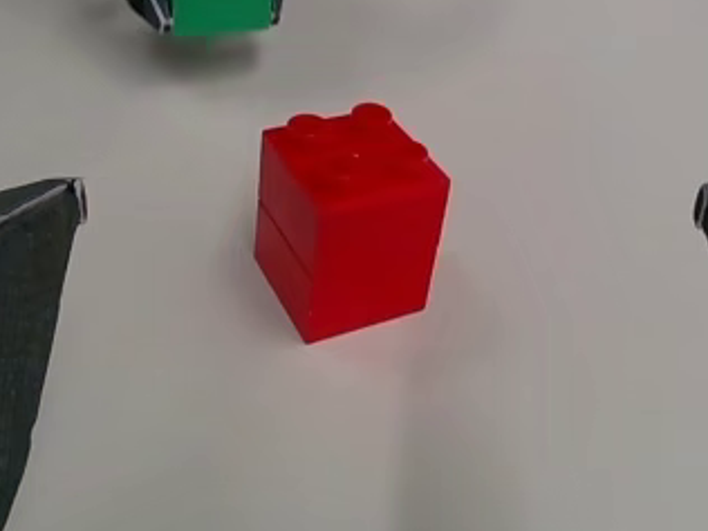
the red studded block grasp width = 42 mm
